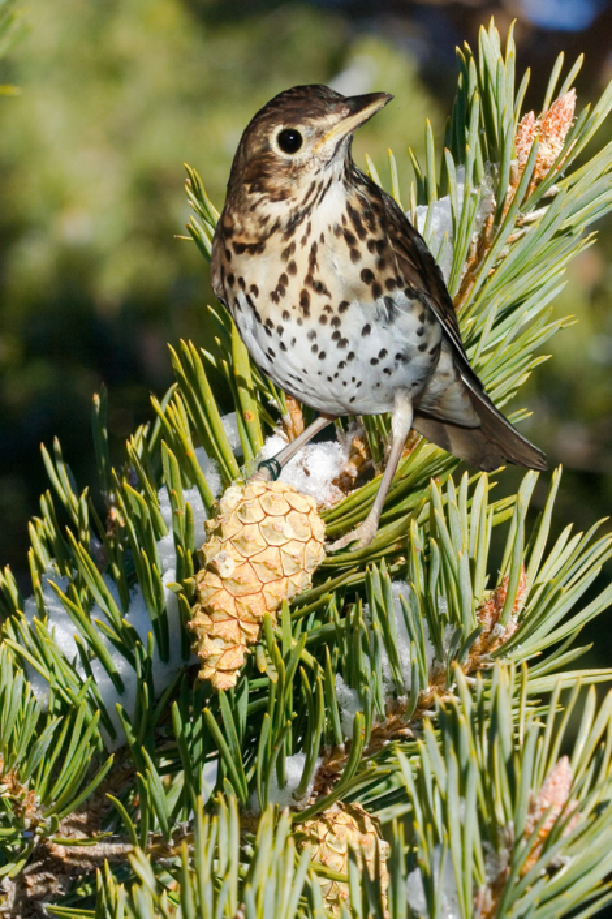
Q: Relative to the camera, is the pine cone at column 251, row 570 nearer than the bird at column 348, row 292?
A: Yes.
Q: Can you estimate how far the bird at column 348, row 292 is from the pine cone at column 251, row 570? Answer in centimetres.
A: 14.8 cm.
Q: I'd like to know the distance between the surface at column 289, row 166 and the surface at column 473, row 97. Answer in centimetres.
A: 8.5 cm.
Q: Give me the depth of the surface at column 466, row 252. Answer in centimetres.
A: 41.0 cm.
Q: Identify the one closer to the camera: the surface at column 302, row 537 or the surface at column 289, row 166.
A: The surface at column 302, row 537.
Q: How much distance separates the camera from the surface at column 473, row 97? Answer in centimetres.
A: 41.0 cm.
